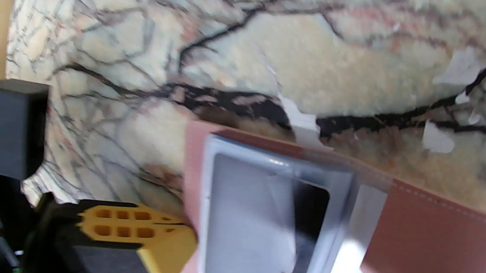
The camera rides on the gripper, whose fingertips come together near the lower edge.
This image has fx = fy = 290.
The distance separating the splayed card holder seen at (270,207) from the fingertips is three centimetres.
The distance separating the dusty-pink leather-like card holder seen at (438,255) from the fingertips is seven centimetres.
